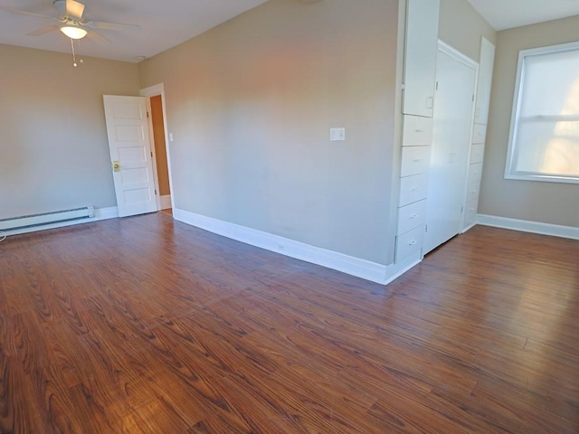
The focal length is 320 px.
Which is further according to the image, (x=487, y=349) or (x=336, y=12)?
(x=336, y=12)

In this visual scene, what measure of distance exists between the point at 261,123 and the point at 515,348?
3.04 m

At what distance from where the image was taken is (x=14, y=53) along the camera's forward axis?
4426mm

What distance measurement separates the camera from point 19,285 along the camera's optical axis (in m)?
3.00

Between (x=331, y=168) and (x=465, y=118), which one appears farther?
(x=465, y=118)

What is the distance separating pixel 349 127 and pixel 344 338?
178 centimetres

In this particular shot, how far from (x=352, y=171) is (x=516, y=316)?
1691mm

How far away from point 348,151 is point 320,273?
1.21 metres

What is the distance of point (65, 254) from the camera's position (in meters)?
3.83

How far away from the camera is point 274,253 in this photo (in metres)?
3.73

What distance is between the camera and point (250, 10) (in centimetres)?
347

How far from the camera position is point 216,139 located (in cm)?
429

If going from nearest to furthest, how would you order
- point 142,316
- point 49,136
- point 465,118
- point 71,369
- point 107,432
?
point 107,432
point 71,369
point 142,316
point 465,118
point 49,136

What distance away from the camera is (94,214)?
17.7 feet

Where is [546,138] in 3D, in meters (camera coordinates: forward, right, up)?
(4.20, 3.41, 1.04)

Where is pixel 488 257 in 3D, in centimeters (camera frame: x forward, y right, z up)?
(351, 220, -45)

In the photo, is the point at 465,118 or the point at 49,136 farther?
the point at 49,136

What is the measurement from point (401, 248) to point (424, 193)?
0.69m

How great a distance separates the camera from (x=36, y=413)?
1560 millimetres

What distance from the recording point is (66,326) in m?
2.30

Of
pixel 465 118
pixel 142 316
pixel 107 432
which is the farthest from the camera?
pixel 465 118

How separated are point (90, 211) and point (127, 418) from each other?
4.68 meters

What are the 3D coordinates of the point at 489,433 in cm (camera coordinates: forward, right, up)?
(141, 89, -96)
